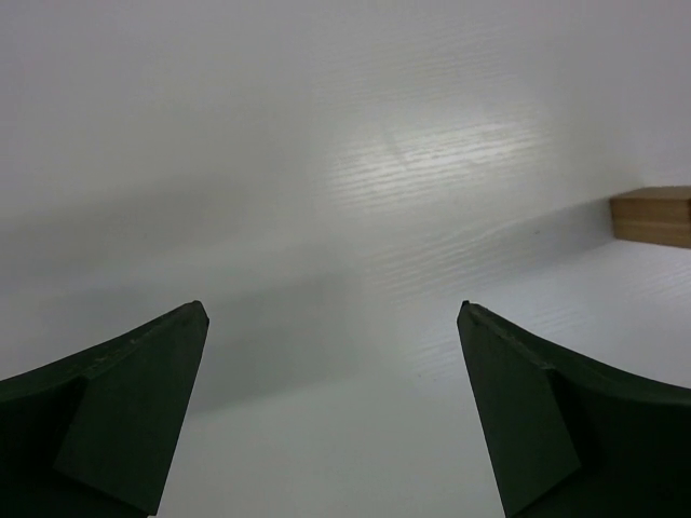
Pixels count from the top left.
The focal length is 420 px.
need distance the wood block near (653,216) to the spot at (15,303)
Around 37.8 centimetres
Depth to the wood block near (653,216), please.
Around 25.3 centimetres
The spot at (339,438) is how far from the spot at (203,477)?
Around 9.0 centimetres
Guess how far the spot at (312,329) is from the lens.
Around 26.6 centimetres
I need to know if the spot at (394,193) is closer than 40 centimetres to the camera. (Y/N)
Y
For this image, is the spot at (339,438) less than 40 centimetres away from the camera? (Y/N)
Y
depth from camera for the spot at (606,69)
Around 27.1 centimetres
